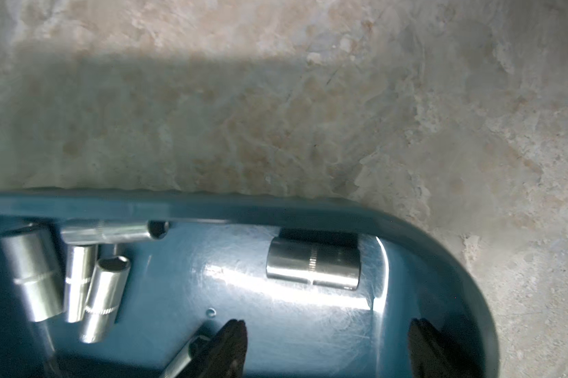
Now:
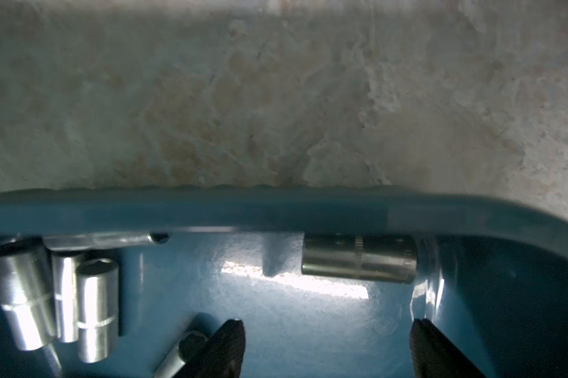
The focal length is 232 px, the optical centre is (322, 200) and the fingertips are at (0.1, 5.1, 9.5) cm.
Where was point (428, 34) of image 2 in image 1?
[467, 72]
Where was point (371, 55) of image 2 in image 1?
[420, 86]
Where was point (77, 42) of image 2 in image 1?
[182, 62]
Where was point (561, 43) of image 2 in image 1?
out of view
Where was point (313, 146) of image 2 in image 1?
[366, 157]
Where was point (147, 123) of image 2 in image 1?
[229, 130]
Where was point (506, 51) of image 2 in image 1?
[529, 89]
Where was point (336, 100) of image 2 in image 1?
[389, 120]
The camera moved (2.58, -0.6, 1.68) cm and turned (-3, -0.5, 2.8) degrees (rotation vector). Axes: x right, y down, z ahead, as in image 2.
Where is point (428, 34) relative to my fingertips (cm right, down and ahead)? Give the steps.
In image 1: (467, 72)
Lens distortion: small
With the camera's turn undone = (467, 72) rotated by (3, 0.5, -2.8) degrees = (468, 48)
Parallax in x = 468 − 428 = 40 px
Pixels from centre = 468 − 322 = 146 px
Depth = (focal length × move right − pixels from centre × move ahead) ÷ parallax = (232 × 2.58 − 146 × 1.68) ÷ 40 = (598.56 − 245.28) ÷ 40 = 353.28 ÷ 40 = 8.8 cm
Right of the camera ≈ 4.0 cm
Down from the camera ≈ -5.9 cm
From the fingertips = (right, down, depth) − fingertips = (4.0, -5.9, 8.8) − (0.1, 5.1, 9.5) = (3.9, -11.0, -0.7) cm
Would the fingertips close on that exact spot? no
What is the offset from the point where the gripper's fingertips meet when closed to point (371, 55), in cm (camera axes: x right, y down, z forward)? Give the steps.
In image 1: (420, 86)
Lens distortion: small
With the camera's turn undone = (420, 86) rotated by (3, 0.5, -2.8) degrees = (419, 65)
Parallax in x = 419 − 371 = 48 px
Pixels from centre = 419 − 322 = 97 px
Depth = (focal length × move right − pixels from centre × move ahead) ÷ parallax = (232 × 2.58 − 97 × 1.68) ÷ 48 = (598.56 − 162.96) ÷ 48 = 435.6 ÷ 48 = 9.1 cm
Right of the camera ≈ 1.9 cm
Down from the camera ≈ -5.3 cm
From the fingertips = (right, down, depth) − fingertips = (1.9, -5.3, 9.1) − (0.1, 5.1, 9.5) = (1.8, -10.4, -0.4) cm
Would the fingertips close on that exact spot? no
